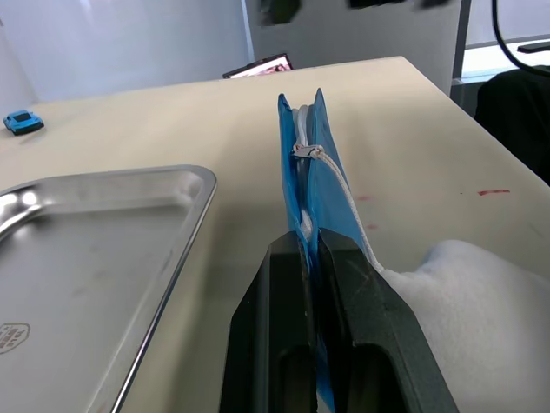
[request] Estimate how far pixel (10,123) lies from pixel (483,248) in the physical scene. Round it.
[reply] 70 cm.
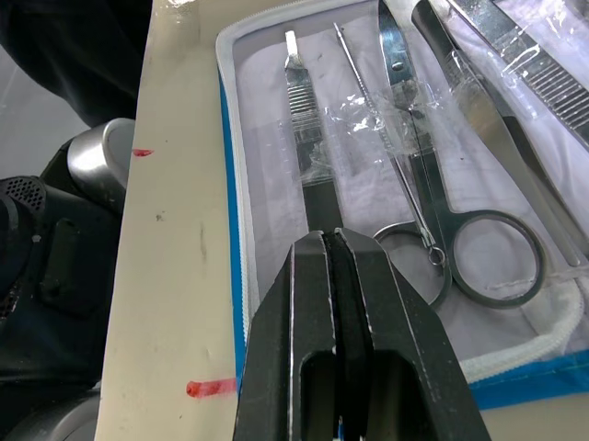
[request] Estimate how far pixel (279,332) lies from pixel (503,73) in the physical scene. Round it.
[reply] 11 cm.
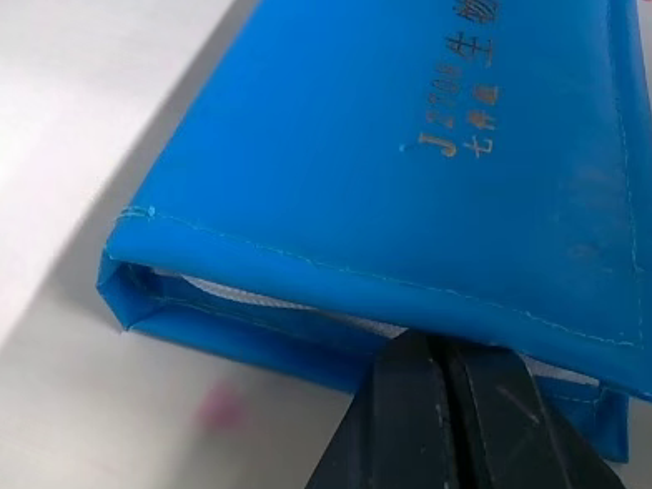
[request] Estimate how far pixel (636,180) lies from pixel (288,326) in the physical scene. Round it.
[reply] 7 cm.
